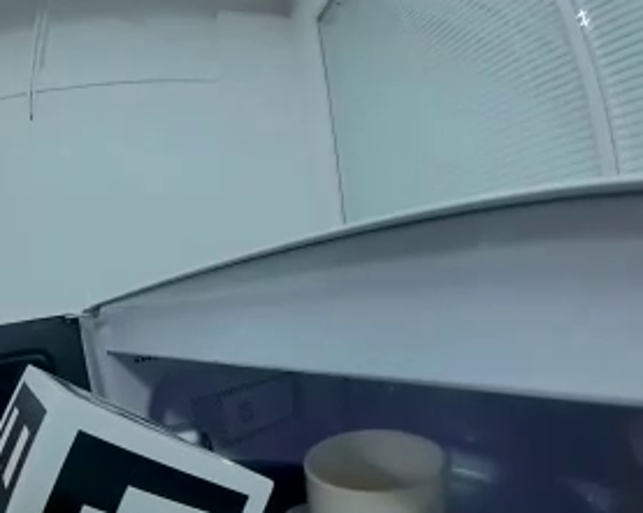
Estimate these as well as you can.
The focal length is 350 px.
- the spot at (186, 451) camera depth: 7.8cm.
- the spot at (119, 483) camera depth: 6.4cm.
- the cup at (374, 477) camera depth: 19.2cm.
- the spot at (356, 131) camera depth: 161.8cm.
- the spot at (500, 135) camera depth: 95.7cm.
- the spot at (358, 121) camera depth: 160.0cm.
